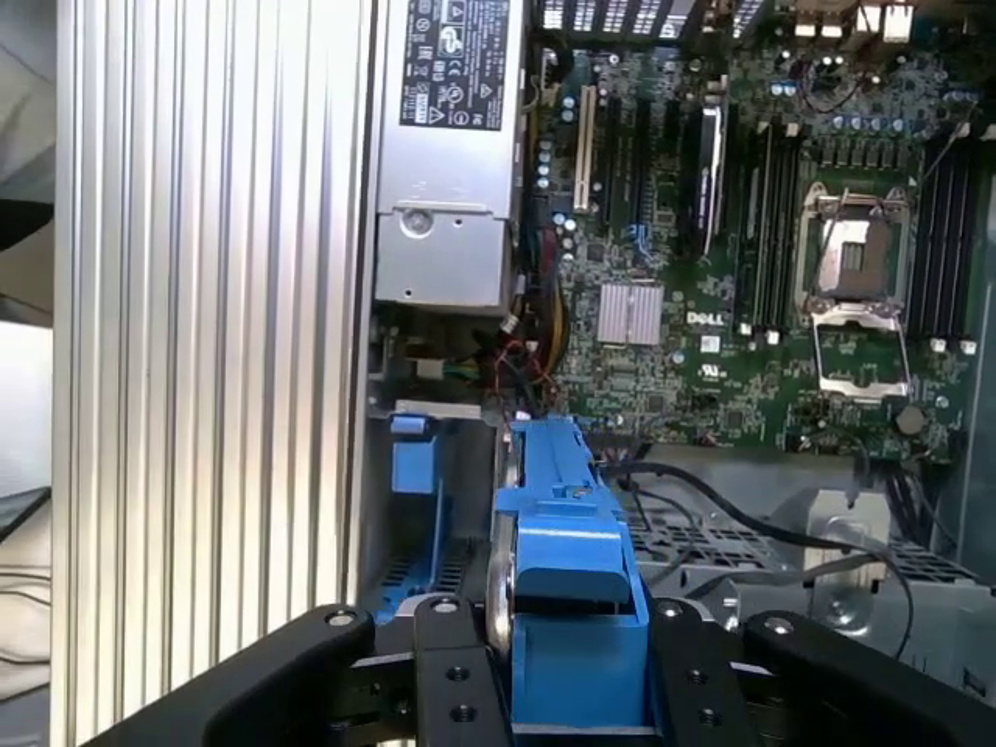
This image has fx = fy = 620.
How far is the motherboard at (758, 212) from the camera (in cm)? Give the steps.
Real size: about 28.9 cm
Edge pixels: (742, 445), (771, 44)
Size in pixels = sqrt((771 - 742)^2 + (445 - 44)^2) = 402 px
Distance from the camera = focal length * real size / size in pixels = 620 * 28.9 / 402 = 44.6 cm
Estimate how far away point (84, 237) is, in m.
0.49
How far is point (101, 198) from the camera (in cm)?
48.8
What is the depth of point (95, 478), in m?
0.50
